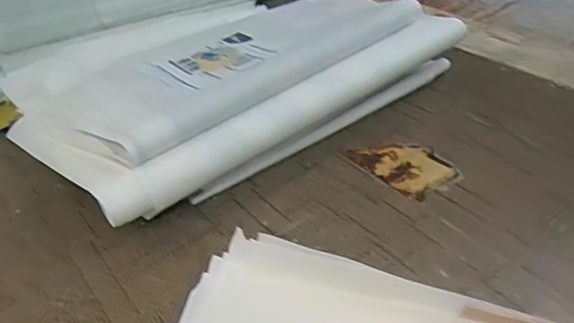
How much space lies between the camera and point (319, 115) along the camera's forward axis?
1.075 meters

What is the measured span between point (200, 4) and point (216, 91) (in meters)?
0.611

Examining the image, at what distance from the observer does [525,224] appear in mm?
939

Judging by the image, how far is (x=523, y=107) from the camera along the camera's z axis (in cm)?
119.1

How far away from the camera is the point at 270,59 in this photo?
1.148 meters

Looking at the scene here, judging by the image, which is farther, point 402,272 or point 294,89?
point 294,89

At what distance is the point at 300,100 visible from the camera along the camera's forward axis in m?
1.028

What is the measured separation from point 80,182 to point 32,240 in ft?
0.445

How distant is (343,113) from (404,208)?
268mm

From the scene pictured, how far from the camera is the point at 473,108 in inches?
47.21

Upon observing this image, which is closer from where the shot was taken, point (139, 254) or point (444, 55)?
point (139, 254)

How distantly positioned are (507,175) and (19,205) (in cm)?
94.9

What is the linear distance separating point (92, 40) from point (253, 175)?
57.7cm

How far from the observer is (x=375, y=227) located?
0.935 metres

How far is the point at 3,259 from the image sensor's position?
92.4 centimetres

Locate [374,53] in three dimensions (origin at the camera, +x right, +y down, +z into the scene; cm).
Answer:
(18.7, -23.3, 115.7)

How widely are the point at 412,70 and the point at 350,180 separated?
13.65 inches

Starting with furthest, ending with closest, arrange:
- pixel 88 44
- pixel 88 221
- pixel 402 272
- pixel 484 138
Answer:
1. pixel 88 44
2. pixel 484 138
3. pixel 88 221
4. pixel 402 272

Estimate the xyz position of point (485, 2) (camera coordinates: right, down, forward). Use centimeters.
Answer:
(76.0, -60.9, 209.4)

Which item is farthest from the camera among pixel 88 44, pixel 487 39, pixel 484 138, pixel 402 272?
pixel 487 39

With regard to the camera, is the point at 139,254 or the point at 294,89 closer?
the point at 139,254

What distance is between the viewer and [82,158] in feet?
3.312

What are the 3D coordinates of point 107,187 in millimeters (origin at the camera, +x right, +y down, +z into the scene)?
(-312, 46, 905)
